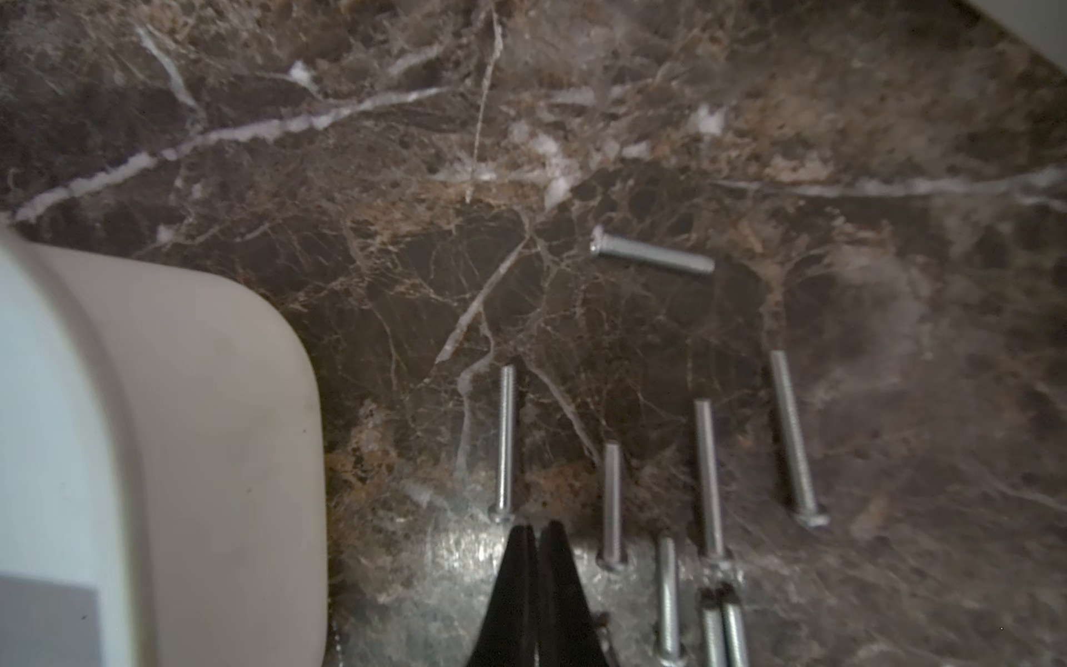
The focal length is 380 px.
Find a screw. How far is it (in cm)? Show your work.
Location: (606, 244)
Endpoints: (592, 238), (709, 273)
Apparent span = sqrt((709 - 592)^2 + (273 - 238)^2) = 122 px
Physical span ≈ 3.3 cm
Depth = focal length * physical span / apparent span = 380 * 3.3 / 122 = 10.3 cm
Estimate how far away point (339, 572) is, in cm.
12.7
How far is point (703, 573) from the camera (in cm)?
10.9
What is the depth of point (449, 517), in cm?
12.0
